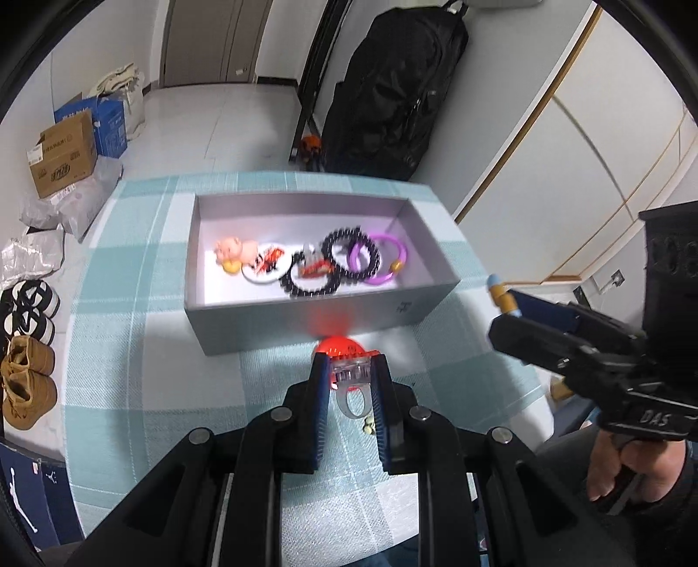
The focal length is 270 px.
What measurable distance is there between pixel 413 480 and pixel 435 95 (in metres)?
0.539

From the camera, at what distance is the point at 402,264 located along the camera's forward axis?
23.1cm

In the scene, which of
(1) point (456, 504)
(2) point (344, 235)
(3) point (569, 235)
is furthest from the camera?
(3) point (569, 235)

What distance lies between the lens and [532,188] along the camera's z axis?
422 mm

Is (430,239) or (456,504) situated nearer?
(456,504)

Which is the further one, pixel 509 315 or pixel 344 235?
pixel 344 235

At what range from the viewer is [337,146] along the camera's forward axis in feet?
1.646

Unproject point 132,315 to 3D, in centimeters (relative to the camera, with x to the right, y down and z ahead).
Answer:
(-16.3, 1.4, 15.5)

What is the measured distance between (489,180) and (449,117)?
0.504 ft

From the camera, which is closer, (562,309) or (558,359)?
(558,359)

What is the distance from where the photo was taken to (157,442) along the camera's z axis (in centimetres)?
11.9

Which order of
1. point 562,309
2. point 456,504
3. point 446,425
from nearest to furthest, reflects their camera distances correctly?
point 456,504 → point 446,425 → point 562,309

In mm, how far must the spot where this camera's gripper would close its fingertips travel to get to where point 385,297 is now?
55

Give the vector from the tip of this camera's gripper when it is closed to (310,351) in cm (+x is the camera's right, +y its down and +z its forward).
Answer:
(-2.7, 0.4, 6.0)

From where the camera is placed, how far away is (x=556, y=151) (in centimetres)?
33.6

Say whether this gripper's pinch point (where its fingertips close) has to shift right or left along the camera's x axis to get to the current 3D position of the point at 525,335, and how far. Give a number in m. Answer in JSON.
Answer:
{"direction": "right", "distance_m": 0.077}

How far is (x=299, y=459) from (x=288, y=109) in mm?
1878

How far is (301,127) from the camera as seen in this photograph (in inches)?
35.50

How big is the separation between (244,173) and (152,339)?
21.9 cm

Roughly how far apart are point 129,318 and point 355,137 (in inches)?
18.81

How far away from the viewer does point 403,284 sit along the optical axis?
0.243 meters

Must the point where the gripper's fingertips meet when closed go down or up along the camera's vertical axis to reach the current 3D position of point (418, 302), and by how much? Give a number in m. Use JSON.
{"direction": "up", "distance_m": 0.031}

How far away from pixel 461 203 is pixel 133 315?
49.2 centimetres

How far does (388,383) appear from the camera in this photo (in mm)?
95

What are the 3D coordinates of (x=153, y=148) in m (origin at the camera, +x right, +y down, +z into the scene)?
(-0.913, -0.699, 0.866)

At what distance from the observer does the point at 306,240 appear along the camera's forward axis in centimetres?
23.6

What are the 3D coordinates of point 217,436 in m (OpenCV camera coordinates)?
(-0.042, 0.045, 0.070)
